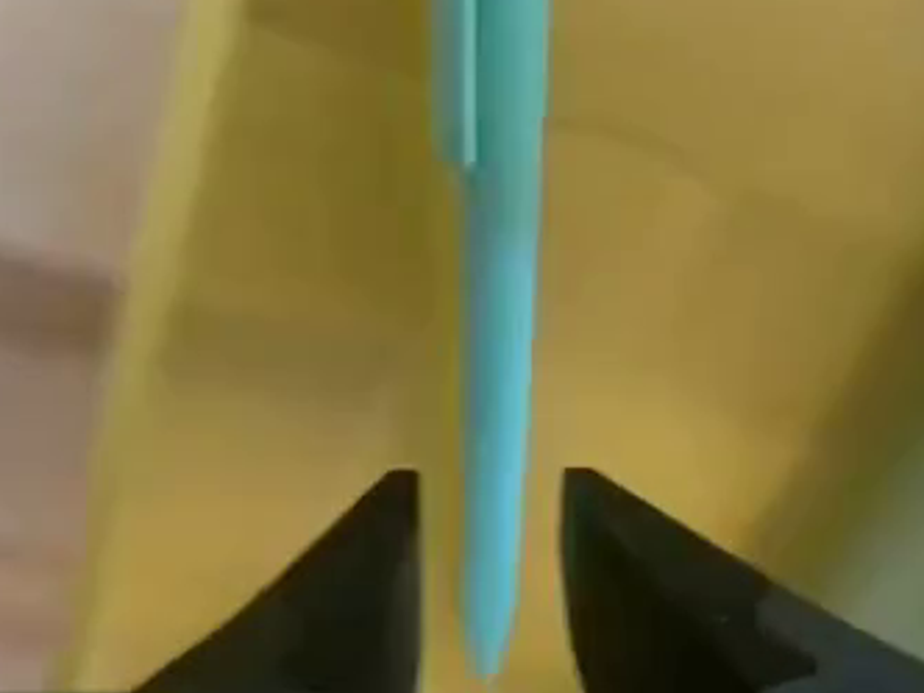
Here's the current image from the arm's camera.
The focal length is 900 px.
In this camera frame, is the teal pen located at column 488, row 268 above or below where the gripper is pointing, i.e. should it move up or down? Up
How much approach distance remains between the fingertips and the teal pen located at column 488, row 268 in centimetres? 2.2 cm
